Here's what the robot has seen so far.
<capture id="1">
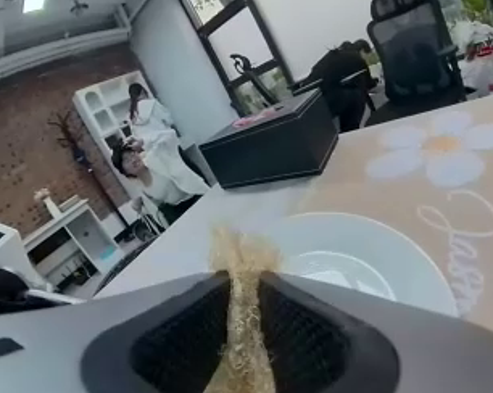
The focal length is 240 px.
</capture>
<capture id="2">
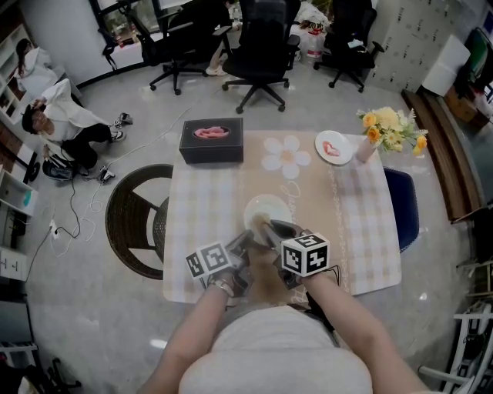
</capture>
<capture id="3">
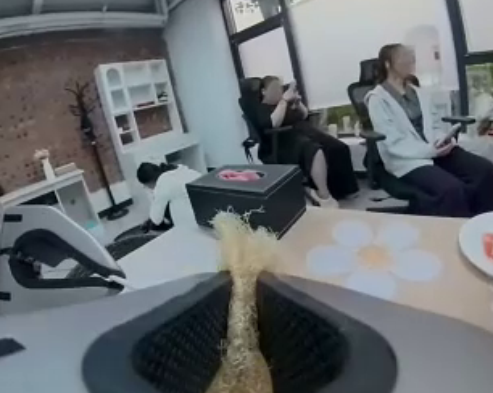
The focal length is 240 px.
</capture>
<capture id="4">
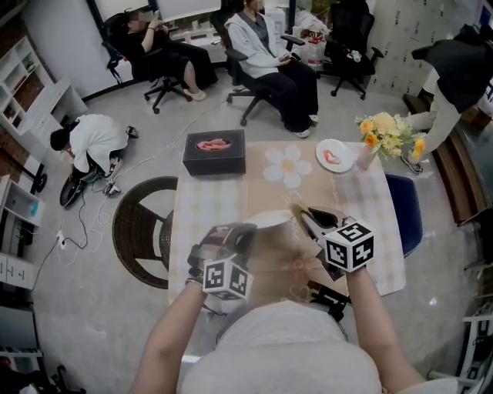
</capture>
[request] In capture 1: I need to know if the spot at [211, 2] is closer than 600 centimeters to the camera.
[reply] yes
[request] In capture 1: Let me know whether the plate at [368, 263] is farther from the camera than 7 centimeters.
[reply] yes
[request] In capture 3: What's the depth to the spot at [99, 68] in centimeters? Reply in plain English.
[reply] The distance from the camera to the spot at [99, 68] is 252 centimeters.
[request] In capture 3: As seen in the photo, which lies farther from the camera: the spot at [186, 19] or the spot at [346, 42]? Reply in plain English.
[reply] Looking at the spot at [186, 19] and the spot at [346, 42], the one further back is the spot at [186, 19].
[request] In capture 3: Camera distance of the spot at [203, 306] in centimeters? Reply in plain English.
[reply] The spot at [203, 306] sits 9 centimeters from the camera.
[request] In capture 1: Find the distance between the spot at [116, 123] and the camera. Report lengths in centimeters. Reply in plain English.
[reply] Along the camera's viewing axis, the spot at [116, 123] is 287 centimeters out.
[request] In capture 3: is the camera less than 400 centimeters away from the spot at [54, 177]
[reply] yes
